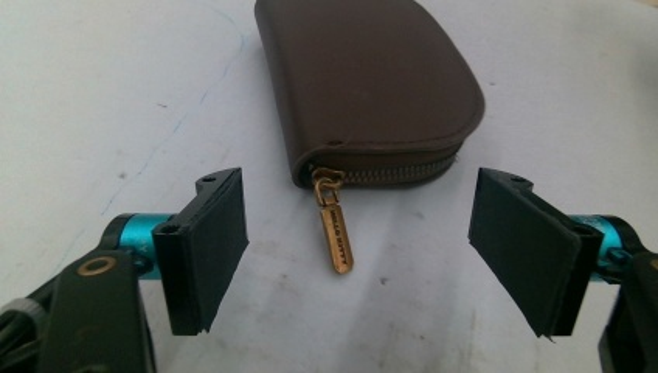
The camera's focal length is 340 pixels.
Is the brown zip pouch @ x=365, y=86 or point x=115, y=263 the nearer one? Format: JSON -> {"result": "point x=115, y=263"}
Is point x=373, y=285 or point x=199, y=205 the nearer one? Format: JSON -> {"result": "point x=199, y=205"}
Is point x=267, y=111 or point x=432, y=106 the nearer one? Format: JSON -> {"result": "point x=432, y=106"}
Is point x=24, y=202 or point x=79, y=264 the nearer one? Format: JSON -> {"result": "point x=79, y=264"}
Could you work out the distance between point x=79, y=264 and the brown zip pouch @ x=365, y=86 in cm? Format: JSON -> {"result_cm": 10.7}
For the log: distance between point x=432, y=106 and point x=115, y=263 in cm? Format: JSON -> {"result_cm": 11.6}
